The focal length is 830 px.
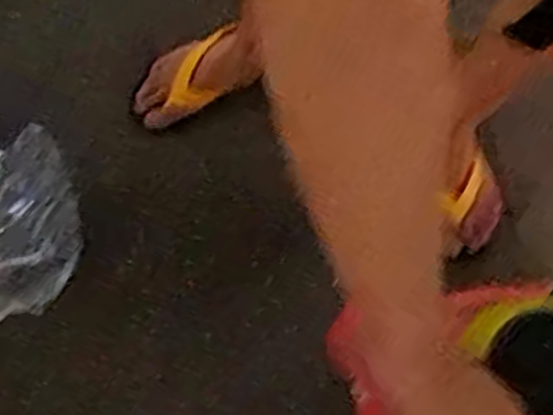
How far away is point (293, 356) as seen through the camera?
4.050ft

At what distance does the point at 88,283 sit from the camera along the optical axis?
3.567ft

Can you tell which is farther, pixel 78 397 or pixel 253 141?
pixel 253 141

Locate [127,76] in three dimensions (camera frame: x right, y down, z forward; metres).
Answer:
(-0.206, -0.180, 1.128)

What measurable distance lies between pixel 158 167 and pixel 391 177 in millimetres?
733

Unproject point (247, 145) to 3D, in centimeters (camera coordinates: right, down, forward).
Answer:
(-4.2, -9.0, 119.6)

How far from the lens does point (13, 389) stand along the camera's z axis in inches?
41.46

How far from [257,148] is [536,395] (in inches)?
30.07

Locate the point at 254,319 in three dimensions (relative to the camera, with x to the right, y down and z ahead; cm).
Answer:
(-3.2, 16.5, 121.7)

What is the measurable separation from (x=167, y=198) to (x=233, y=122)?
14.5cm

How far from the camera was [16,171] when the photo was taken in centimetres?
93.1

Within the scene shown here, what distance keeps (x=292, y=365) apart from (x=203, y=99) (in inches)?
16.28

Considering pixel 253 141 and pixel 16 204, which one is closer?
pixel 16 204

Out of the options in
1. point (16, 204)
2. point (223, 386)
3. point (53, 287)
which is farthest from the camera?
point (223, 386)

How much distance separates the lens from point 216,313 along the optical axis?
1.19 meters

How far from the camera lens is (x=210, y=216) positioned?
118.7 centimetres

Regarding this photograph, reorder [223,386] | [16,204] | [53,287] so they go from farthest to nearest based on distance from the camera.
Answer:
[223,386], [53,287], [16,204]

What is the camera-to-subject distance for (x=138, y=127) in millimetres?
1132

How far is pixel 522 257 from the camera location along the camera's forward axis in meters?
1.13

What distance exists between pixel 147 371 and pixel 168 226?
203mm

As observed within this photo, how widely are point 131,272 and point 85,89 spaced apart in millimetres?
254

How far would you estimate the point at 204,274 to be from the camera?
1187 millimetres
